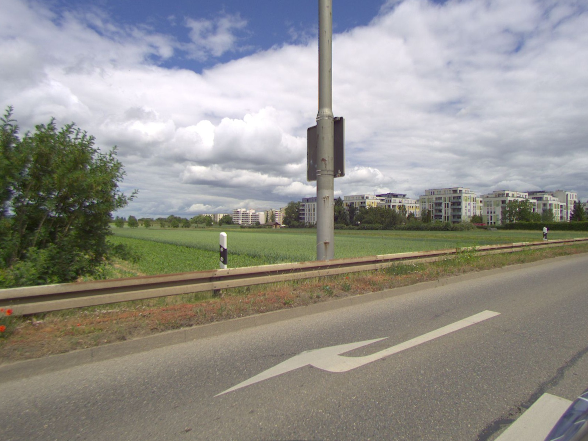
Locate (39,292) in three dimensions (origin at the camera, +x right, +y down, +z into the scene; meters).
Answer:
(-9.06, 2.48, 13.13)

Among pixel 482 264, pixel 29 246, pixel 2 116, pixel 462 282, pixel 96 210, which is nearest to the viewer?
pixel 2 116

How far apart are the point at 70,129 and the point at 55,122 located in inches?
6.8

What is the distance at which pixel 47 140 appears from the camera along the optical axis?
4518mm

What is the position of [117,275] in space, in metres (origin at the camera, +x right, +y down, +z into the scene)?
(-8.35, 2.52, 17.34)

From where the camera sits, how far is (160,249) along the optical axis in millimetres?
33393

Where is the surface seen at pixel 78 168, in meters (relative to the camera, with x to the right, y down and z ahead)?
(-2.66, -0.62, 4.50)

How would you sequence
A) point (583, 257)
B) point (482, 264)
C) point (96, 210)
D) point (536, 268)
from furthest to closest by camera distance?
1. point (583, 257)
2. point (536, 268)
3. point (482, 264)
4. point (96, 210)

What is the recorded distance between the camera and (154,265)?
66.6ft

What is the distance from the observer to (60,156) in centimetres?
482

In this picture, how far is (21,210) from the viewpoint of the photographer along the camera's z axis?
4803 mm

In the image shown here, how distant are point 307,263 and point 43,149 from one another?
4.35 m

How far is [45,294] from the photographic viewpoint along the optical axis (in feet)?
40.7

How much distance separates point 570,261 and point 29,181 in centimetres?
1609

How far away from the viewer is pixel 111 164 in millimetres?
5133

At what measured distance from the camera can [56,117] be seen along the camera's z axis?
4357mm

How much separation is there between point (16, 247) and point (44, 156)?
116 cm

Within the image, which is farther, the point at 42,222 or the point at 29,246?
the point at 42,222

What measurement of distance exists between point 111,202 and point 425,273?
6.50 metres

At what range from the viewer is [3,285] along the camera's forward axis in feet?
13.6

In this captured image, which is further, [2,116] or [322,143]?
[322,143]

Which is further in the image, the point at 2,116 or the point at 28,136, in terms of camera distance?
the point at 28,136

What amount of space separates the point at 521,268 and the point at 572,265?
2547mm
